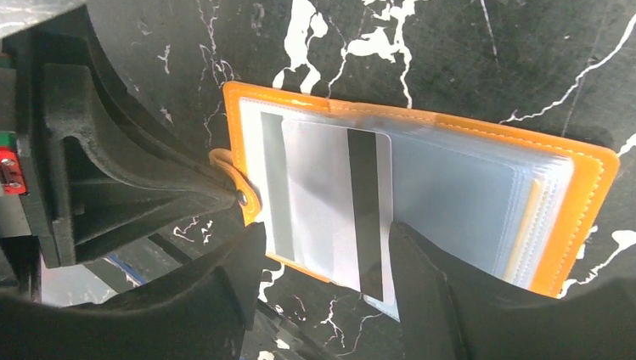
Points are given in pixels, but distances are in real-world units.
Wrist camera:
The spot at x=144, y=159 and the spot at x=435, y=236 are five inches apart.
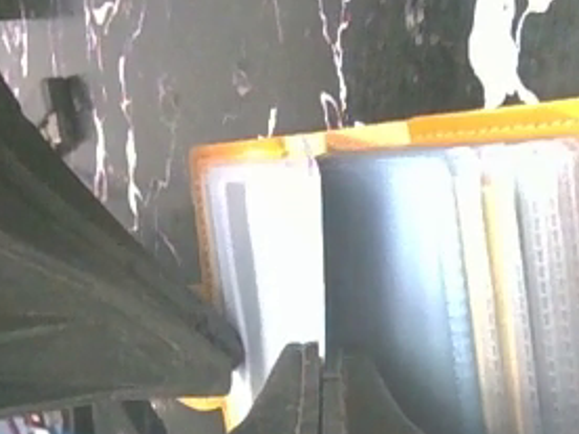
The spot at x=7, y=55 and the spot at x=510, y=281 are fifteen inches apart.
